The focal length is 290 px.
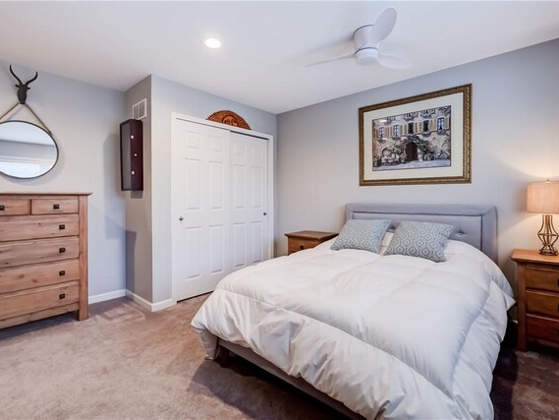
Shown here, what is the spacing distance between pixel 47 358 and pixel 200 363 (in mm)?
1153

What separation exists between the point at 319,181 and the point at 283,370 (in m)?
2.85

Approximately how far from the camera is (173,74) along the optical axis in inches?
120

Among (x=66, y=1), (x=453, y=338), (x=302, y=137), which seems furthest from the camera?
(x=302, y=137)

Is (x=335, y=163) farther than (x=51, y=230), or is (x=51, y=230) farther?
(x=335, y=163)

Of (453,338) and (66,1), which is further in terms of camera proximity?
(66,1)

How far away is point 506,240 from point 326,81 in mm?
2392

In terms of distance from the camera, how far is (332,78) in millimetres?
3187

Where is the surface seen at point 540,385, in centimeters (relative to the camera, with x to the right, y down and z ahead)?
(165, 111, 186)

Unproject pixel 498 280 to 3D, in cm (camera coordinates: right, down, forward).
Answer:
(175, 56, 234)

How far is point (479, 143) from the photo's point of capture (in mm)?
2836

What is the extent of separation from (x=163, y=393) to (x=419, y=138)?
128 inches

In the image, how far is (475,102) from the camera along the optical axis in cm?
285

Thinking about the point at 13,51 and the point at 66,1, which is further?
the point at 13,51

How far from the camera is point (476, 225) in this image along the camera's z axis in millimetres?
2768

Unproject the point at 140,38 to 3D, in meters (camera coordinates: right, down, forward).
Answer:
(-1.13, -1.40, 2.37)

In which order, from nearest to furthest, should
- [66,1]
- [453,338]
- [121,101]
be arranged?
[453,338] → [66,1] → [121,101]

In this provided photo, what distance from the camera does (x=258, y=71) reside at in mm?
3008

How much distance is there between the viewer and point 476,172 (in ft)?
9.37

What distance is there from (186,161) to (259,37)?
1586mm

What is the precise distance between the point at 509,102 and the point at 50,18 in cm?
384

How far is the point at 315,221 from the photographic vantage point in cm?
415

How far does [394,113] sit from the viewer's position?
3.34 m
